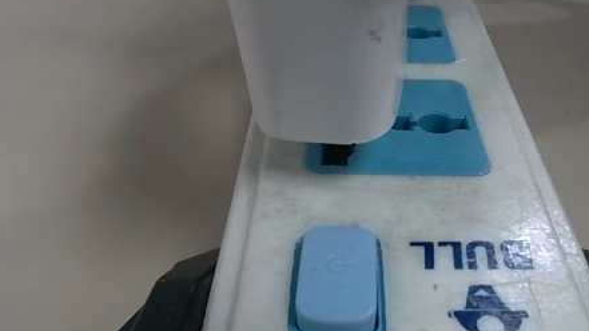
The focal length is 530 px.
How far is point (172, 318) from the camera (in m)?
0.07
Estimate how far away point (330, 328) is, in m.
0.07
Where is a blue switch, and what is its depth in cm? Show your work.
Position in the image: (335, 296)
Edges: (294, 286), (379, 286)
Span in pixels = 379 - 294 = 85 px
Actual span ≈ 1.2 cm
Distance = focal length × actual span / span in pixels = 530 × 1.2 / 85 = 7.5 cm
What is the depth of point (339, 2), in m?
0.07
